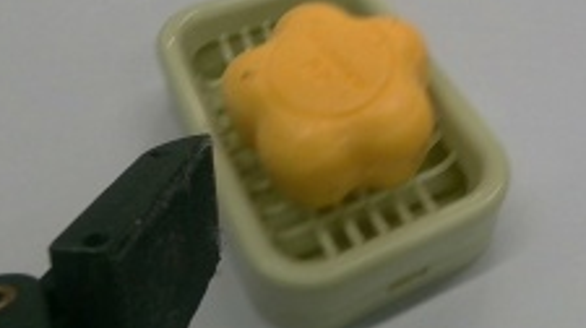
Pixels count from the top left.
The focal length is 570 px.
Does the orange flower-shaped soap measure less than 1 inch from side to side?
No
At what distance from the camera does the orange flower-shaped soap appear in inches?
6.4 inches
